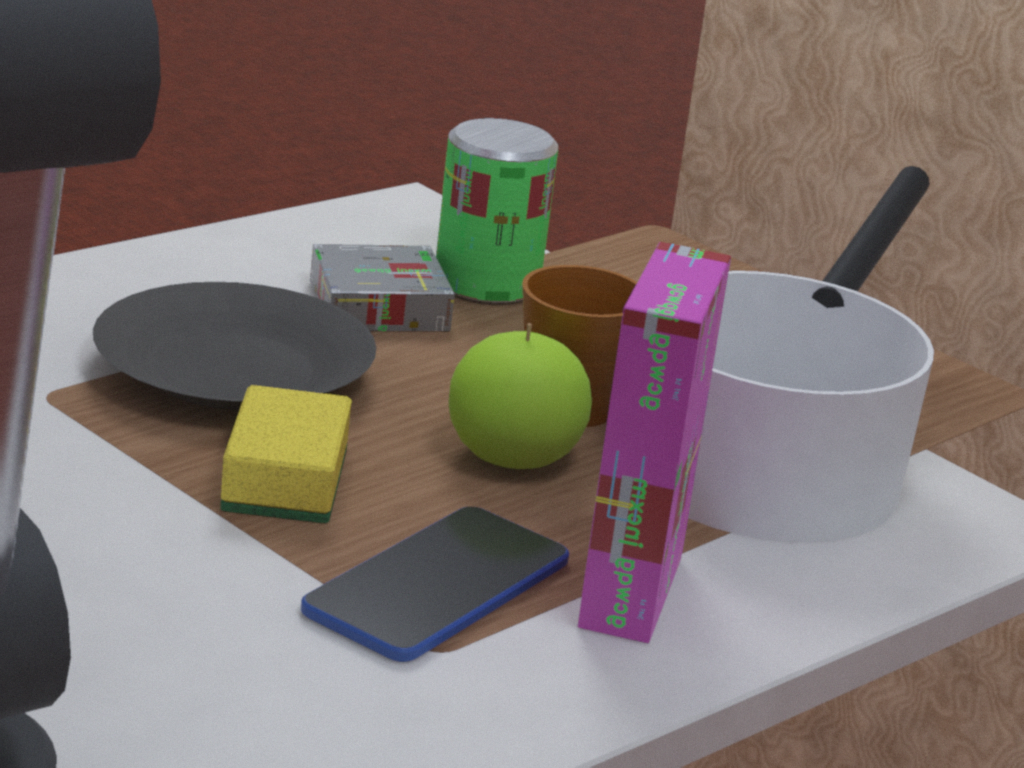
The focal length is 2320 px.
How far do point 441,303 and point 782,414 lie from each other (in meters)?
0.312

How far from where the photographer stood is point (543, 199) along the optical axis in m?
1.550

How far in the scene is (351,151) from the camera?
4.439 meters

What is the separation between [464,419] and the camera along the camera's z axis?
4.359 feet

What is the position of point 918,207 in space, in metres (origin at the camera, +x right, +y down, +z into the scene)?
(0.317, -0.137, 1.804)

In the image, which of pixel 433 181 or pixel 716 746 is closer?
pixel 716 746

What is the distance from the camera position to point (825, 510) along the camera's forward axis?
131.0 centimetres

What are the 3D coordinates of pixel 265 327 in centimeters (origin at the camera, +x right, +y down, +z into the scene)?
(-15.7, -3.6, 147.9)

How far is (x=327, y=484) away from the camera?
1.261 meters

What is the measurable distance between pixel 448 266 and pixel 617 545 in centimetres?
43.2

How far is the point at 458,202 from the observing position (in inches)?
60.83

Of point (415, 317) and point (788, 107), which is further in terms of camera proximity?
point (788, 107)

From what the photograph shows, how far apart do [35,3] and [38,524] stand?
51.6 cm

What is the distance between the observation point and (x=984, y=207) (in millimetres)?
1757

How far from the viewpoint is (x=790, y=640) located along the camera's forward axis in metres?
1.218

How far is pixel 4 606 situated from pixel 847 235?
1.066m

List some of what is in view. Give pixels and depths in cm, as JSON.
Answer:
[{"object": "box", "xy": [384, 285], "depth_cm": 150.9}, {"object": "plate", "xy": [232, 341], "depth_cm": 146.2}]

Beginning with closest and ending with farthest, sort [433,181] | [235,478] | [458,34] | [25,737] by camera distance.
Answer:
1. [25,737]
2. [235,478]
3. [433,181]
4. [458,34]
